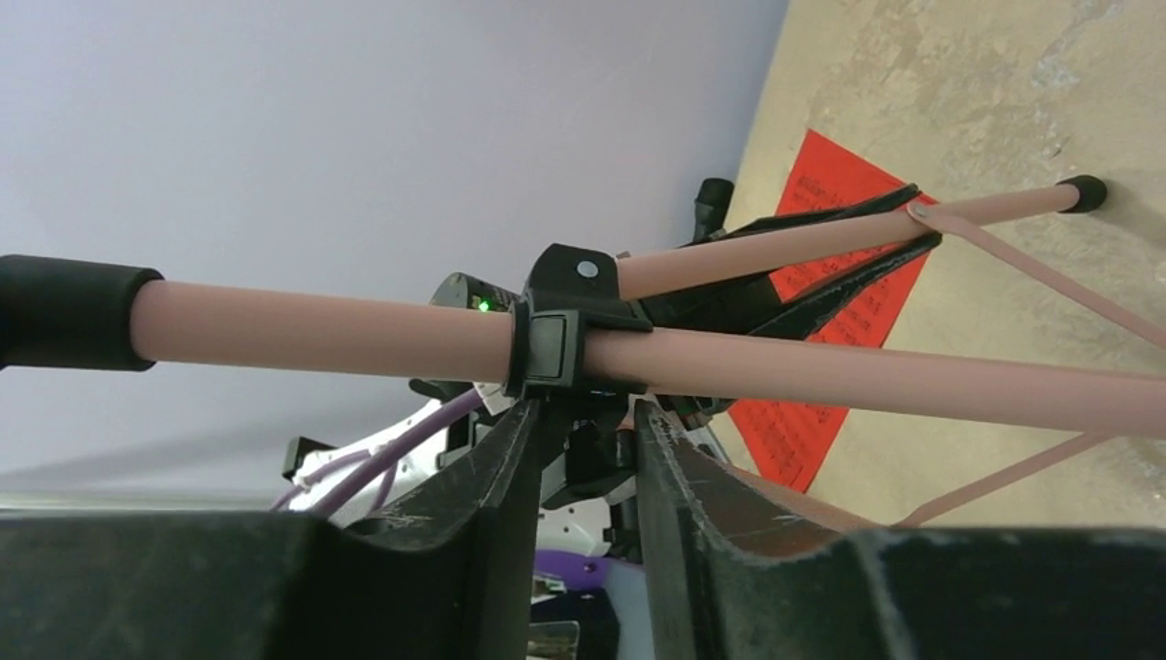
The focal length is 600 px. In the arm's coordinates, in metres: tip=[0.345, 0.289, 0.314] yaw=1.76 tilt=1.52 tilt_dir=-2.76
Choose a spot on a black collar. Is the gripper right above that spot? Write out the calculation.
Black collar: at (557, 330)
Where the gripper would land: right of the image
Error right in the image ≈ 0.019 m (as if seen from straight overhead; perspective puts the point's pixel left of the landing spot)
Error up in the image ≈ 0.020 m
Image right, in the arm's axes = (cos(yaw), sin(yaw)) = (cos(1.76), sin(1.76)) = (-0.188, 0.982)
Image up, in the arm's axes = (-sin(yaw), cos(yaw)) = (-0.982, -0.188)
Move = error right × image right + error up × image up = 0.019 × (-0.188, 0.982) + 0.020 × (-0.982, -0.188) = (-0.023, 0.015) m
Target = tip + move = (0.345, 0.289) + (-0.023, 0.015) = (0.322, 0.304) m
Distance to move = √((-0.023)² + 0.015²) = 0.027 m
Lined up (within 0.02 m)? 0.027 ≥ 0.02, so no
